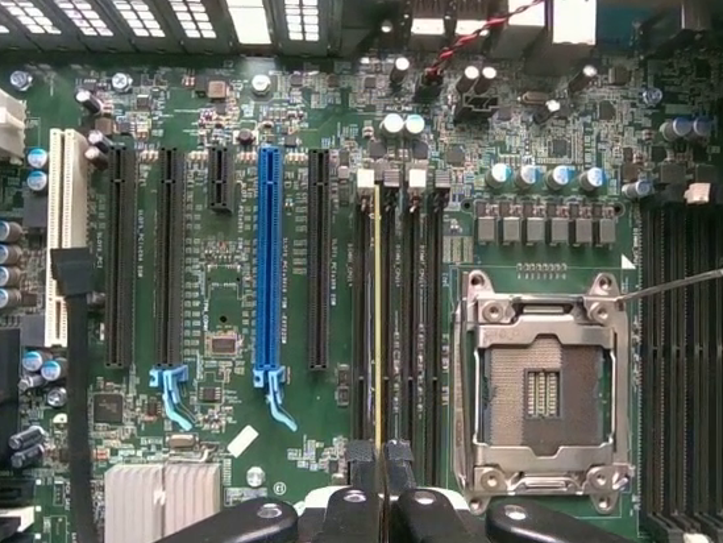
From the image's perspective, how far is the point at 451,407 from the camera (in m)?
0.219

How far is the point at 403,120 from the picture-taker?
224 mm

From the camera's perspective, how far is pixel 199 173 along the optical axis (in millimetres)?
218

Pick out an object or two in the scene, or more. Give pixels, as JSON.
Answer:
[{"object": "single ram", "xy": [378, 305]}]

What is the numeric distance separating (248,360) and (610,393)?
0.508 ft

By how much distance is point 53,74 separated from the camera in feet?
0.706

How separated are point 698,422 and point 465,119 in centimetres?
16.4

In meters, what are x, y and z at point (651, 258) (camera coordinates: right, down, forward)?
(0.124, -0.005, 0.224)

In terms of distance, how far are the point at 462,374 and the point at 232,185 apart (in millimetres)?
122

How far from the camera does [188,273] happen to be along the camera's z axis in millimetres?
215

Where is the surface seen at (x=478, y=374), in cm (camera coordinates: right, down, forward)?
(4.9, 4.3, 21.6)

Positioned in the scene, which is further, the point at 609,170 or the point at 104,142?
the point at 609,170

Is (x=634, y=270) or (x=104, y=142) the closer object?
(x=104, y=142)

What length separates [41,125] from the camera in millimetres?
214

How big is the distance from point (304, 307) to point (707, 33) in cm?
19.9

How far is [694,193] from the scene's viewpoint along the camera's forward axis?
0.694ft

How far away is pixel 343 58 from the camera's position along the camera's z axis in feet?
0.736
